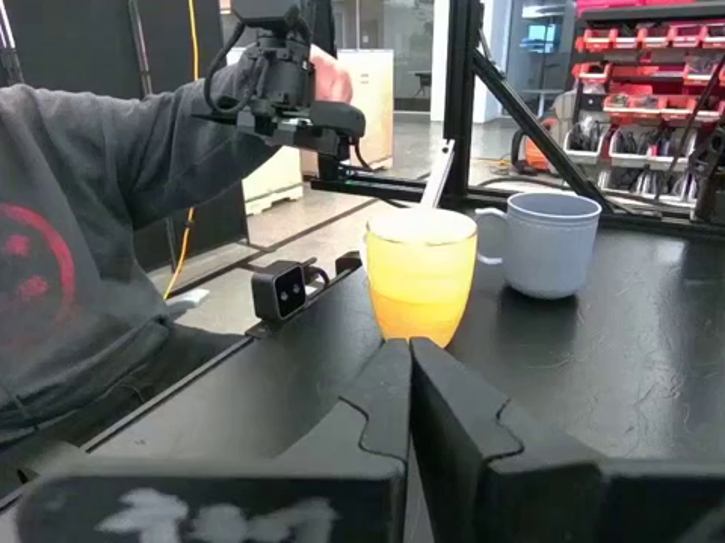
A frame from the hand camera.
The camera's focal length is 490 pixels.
[request] Give an estimate of the distance between the spot at [52, 82] and the grey sweatshirt located at [9, 258]. Round it.
[reply] 194 centimetres
[request] Estimate the distance between the camera and the blue-grey mug located at [549, 240]. Round it.
[reply] 45 centimetres
[request] What is the distance between the camera and the white handle located at [437, 177]? Round it.
[reply] 72 centimetres
[request] please estimate depth for the spot at [455, 346]
Round it.
[reply] 41 centimetres
[request] Which is nearer to the camera, would you say: the spot at [617, 91] or the grey sweatshirt located at [9, 258]?
[reply] The grey sweatshirt located at [9, 258]
[request] What depth does the camera see the spot at [246, 110] at? Round it.
[reply] 40 centimetres
[request] Check which of the spot at [373, 29] and the spot at [52, 82] is farther from the camera.
[reply] The spot at [373, 29]
[request] Please determine whether the spot at [724, 266] is closer to the camera than the spot at [240, 248].
[reply] Yep
